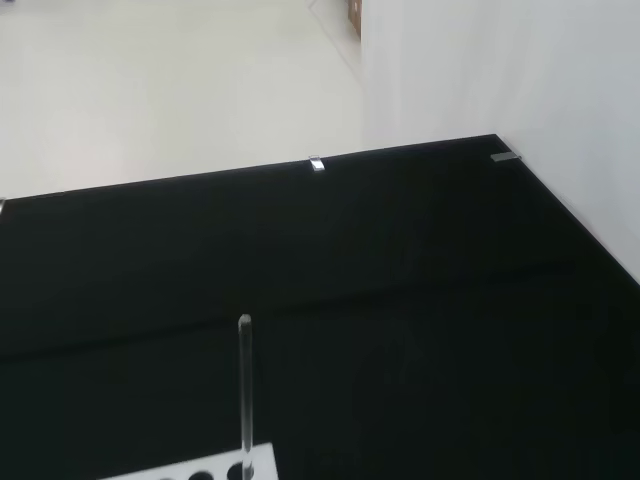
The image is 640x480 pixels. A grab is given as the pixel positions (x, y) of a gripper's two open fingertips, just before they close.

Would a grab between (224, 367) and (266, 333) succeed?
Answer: Yes

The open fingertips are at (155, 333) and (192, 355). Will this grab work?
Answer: No

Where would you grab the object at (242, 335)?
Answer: [[228, 343], [255, 366]]

